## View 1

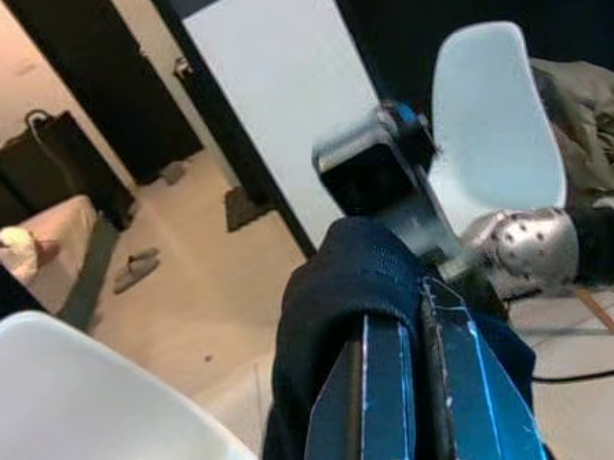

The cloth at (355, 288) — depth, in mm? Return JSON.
{"result_mm": 92}
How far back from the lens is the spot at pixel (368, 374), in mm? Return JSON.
{"result_mm": 75}
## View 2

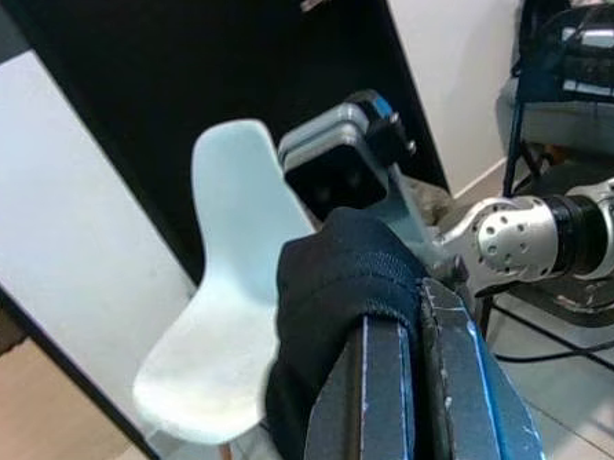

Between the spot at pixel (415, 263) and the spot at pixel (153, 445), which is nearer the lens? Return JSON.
{"result": "spot at pixel (415, 263)"}
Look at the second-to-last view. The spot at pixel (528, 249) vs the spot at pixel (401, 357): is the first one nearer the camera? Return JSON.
{"result": false}
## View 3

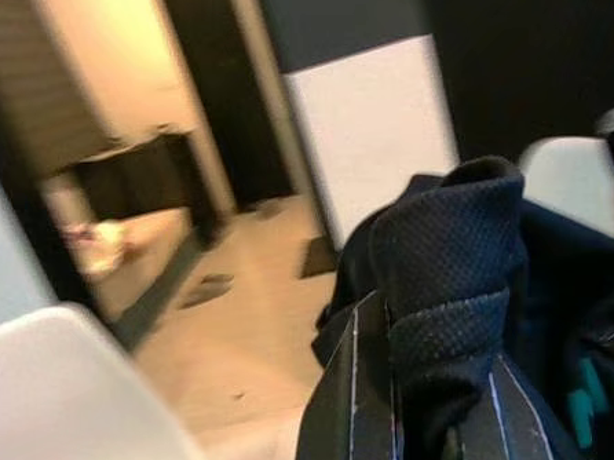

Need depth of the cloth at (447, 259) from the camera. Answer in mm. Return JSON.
{"result_mm": 74}
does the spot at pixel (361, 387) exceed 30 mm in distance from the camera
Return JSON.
{"result": true}
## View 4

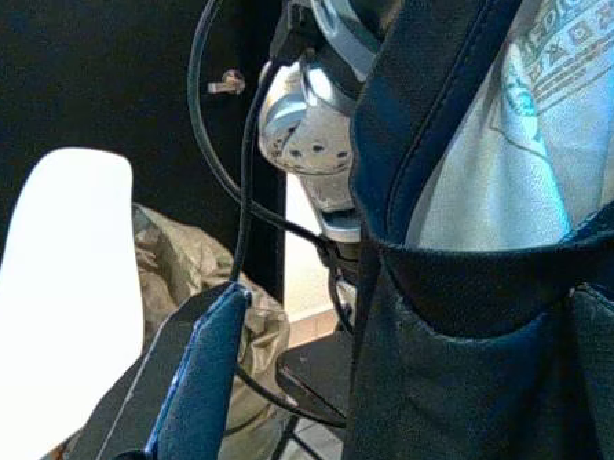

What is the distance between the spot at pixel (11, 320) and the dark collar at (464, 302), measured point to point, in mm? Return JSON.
{"result_mm": 984}
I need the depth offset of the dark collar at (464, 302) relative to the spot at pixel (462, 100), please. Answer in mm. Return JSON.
{"result_mm": -33}
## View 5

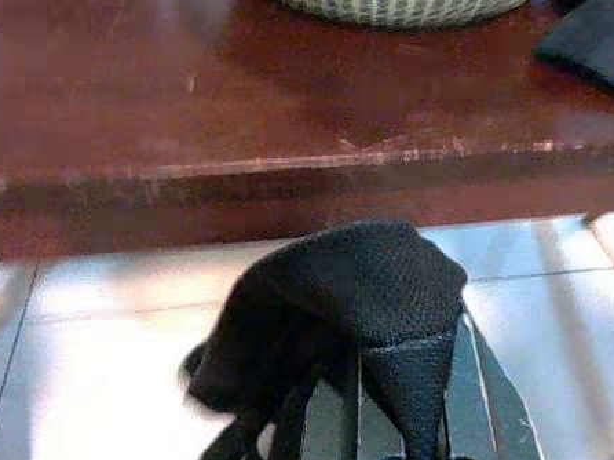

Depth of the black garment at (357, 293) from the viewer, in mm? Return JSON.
{"result_mm": 78}
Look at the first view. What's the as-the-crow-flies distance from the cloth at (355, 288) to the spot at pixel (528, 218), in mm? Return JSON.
{"result_mm": 299}
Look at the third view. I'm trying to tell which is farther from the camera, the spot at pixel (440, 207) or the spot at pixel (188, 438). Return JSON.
{"result": "spot at pixel (188, 438)"}
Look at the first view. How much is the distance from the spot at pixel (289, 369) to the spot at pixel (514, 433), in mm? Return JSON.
{"result_mm": 42}
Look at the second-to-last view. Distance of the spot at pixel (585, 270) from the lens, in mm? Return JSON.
{"result_mm": 97}
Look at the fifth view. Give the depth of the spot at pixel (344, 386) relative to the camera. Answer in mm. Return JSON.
{"result_mm": 76}
